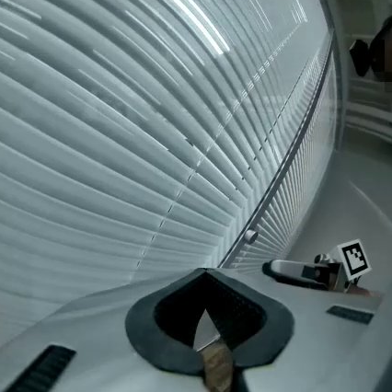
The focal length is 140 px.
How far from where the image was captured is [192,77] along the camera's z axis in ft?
0.41

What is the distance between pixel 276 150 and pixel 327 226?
1.30 metres

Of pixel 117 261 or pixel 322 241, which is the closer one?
pixel 117 261

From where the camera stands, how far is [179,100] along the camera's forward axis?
0.13m

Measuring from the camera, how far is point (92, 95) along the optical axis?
8.5 centimetres

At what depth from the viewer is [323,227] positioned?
977 mm

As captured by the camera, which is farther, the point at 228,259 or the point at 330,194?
the point at 330,194

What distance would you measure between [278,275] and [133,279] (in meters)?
0.23

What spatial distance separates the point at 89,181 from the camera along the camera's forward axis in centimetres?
11.0

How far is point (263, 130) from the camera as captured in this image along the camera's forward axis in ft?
0.75

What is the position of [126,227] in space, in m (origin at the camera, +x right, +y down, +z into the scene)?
(-0.079, 0.035, 0.147)

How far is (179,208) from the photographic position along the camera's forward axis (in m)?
0.18

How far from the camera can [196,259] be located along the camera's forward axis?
0.25 metres

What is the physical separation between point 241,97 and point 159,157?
5.89 inches

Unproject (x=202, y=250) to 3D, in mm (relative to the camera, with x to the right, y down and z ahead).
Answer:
(11, 103, 250)

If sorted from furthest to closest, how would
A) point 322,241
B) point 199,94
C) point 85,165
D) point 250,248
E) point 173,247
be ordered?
point 322,241, point 250,248, point 173,247, point 199,94, point 85,165

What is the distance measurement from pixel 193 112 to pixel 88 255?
198mm

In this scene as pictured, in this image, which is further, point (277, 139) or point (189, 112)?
point (277, 139)

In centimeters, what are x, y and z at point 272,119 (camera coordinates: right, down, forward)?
(14.6, -15.2, 23.1)

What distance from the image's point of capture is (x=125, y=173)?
0.13 meters

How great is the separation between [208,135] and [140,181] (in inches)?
3.92

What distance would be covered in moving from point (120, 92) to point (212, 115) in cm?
10.5

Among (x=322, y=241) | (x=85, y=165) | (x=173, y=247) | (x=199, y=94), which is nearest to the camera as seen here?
(x=85, y=165)
